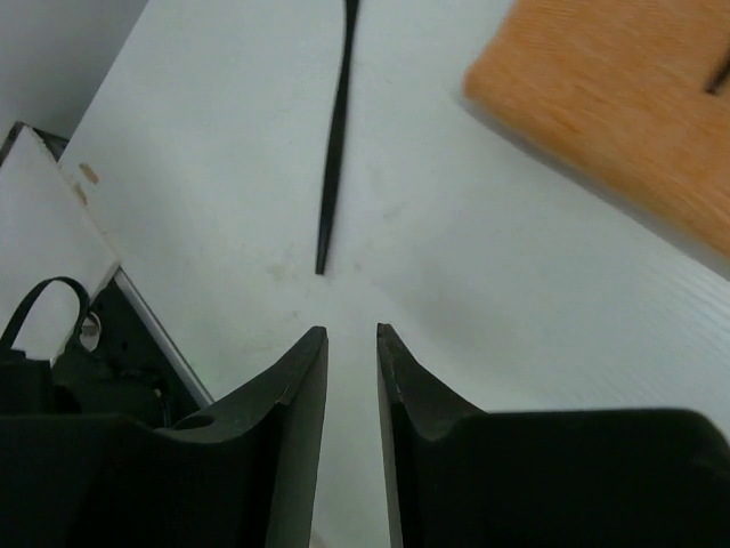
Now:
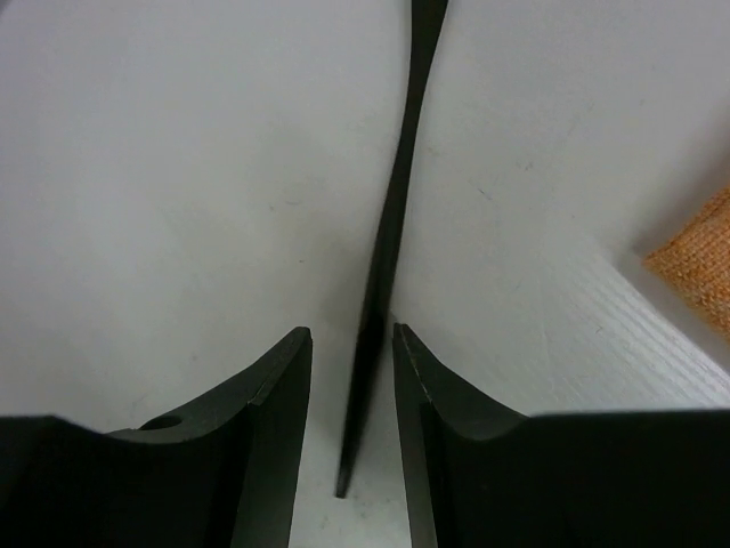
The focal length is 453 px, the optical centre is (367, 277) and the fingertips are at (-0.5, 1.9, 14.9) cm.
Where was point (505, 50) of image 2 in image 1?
out of view
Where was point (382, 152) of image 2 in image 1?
[333, 75]
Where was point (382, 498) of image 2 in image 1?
[352, 264]
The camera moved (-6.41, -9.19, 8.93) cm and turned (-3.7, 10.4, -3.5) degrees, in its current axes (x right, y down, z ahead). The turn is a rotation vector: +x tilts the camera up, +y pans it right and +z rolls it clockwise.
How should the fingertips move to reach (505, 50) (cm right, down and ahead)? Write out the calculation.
Same point in image 1: out of view, so can't triangulate
Depth by eye ≈ 14.7 cm
Right of the camera = (x - centre x) * depth / focal length = (505 - 367) * 14.7 / 453 = 4.5 cm
Down from the camera = (y - centre y) * depth / focal length = (50 - 277) * 14.7 / 453 = -7.4 cm
From the fingertips = (right, down, depth) - fingertips = (4.5, -7.4, 14.7) - (-0.5, 1.9, 14.9) = (5.0, -9.3, -0.2) cm
Would the fingertips close on that exact spot? no
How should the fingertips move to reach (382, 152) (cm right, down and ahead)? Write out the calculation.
Same point in image 1: (333, 75)
Lens distortion: small
Without the rotation = (333, 75) rotated by (3.7, -10.4, 3.5) degrees = (260, 28)
Disparity in y = 28 - 152 = -124 px
Pixels from centre = 28 - 277 = -249 px
Depth = (focal length * move down - pixels from centre * move ahead) / disparity = (453 * (-9.19) - (-249) * 8.93) / (-124) = (-4163.07 - (-2223.57)) / (-124) = -1939.5 / (-124) = 15.6 cm
Right of the camera = (x - centre x) * depth / focal length = (382 - 367) * 15.6 / 453 = 0.5 cm
Down from the camera = (y - centre y) * depth / focal length = (152 - 277) * 15.6 / 453 = -4.3 cm
From the fingertips = (right, down, depth) - fingertips = (0.5, -4.3, 15.6) - (-0.5, 1.9, 14.9) = (1.0, -6.2, 0.7) cm
Would the fingertips close on that exact spot? no
